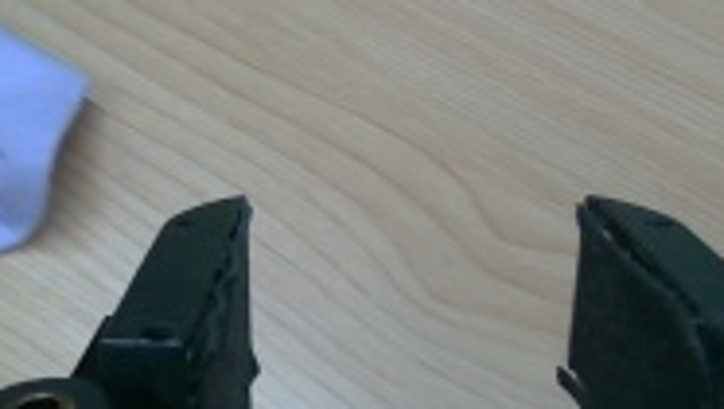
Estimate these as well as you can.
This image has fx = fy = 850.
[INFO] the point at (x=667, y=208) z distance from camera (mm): 222
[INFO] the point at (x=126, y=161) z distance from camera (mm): 238
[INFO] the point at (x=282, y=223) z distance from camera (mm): 223
